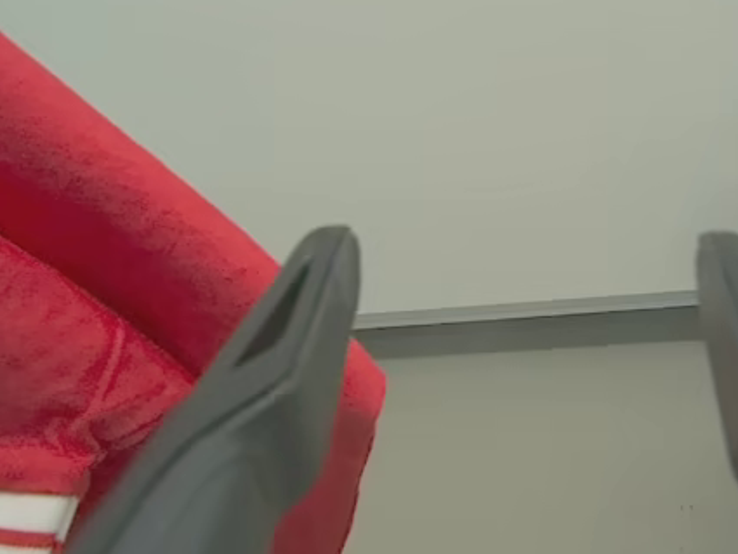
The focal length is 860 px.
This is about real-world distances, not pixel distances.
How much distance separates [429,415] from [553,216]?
0.267 m

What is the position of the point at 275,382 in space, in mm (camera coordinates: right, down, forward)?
(-9, 10, 89)

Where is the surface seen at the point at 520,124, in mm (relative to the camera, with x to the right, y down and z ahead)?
(162, -164, 895)

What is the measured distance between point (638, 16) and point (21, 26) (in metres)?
0.669

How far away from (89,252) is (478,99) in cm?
71.9

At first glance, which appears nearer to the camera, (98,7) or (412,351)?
(98,7)

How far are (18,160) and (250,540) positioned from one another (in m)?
0.156

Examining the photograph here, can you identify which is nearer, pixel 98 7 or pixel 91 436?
pixel 91 436

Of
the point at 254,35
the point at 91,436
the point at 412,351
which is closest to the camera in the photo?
the point at 91,436

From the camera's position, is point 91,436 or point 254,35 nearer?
point 91,436

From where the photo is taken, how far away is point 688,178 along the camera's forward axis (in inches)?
34.48

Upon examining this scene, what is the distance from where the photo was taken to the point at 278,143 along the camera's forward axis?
0.975 metres

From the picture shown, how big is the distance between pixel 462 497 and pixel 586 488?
0.122m

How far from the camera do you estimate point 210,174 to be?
1.012 metres

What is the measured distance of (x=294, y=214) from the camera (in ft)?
3.314

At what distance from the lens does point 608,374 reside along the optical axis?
972mm

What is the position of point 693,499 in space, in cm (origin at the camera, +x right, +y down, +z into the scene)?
(30.2, 20.8, 78.4)

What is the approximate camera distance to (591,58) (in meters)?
0.840

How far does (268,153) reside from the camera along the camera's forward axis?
98.5 centimetres

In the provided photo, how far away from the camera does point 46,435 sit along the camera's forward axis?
8.85 inches

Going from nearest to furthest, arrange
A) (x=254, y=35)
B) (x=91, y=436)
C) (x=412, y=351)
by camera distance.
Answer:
(x=91, y=436) < (x=254, y=35) < (x=412, y=351)

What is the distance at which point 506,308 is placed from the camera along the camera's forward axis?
1.009 meters

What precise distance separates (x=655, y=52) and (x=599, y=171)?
14.3 cm
